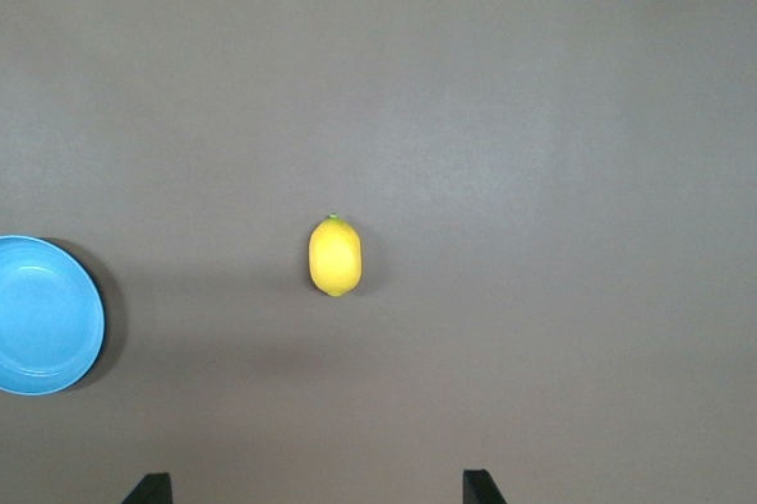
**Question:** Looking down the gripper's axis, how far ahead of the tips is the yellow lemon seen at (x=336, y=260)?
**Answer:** 0.390 m

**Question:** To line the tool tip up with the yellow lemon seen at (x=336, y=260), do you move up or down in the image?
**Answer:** up

